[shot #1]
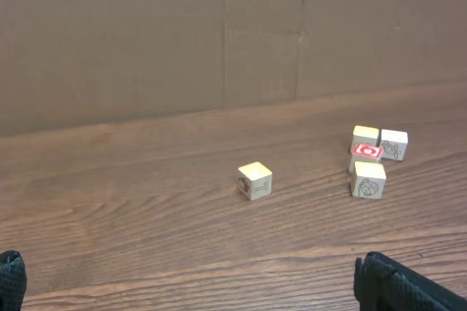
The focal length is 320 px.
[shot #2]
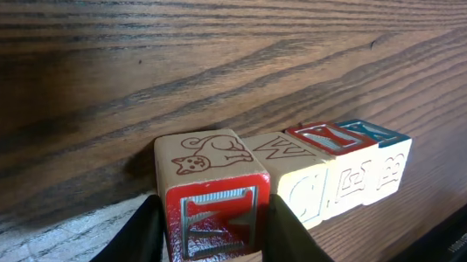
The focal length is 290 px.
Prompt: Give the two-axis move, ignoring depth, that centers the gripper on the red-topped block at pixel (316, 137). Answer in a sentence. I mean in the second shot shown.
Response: It needs 5.0 centimeters right and 0.5 centimeters up.

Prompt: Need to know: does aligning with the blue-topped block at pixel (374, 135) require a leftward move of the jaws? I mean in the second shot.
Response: no

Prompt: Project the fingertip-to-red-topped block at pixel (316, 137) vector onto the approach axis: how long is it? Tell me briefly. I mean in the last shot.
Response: 3.9 centimeters or so.

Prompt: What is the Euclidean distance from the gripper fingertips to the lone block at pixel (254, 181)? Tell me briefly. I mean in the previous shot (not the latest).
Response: Around 28.2 centimeters to the lone block at pixel (254, 181).

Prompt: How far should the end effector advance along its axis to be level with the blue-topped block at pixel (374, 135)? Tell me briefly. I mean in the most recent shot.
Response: 4.9 centimeters along the approach axis.

